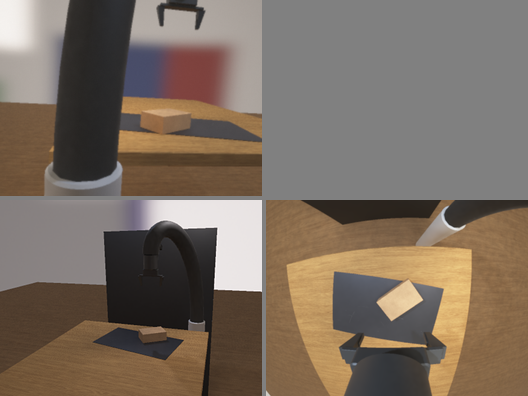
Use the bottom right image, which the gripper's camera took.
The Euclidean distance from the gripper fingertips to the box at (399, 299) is 21.6 cm.
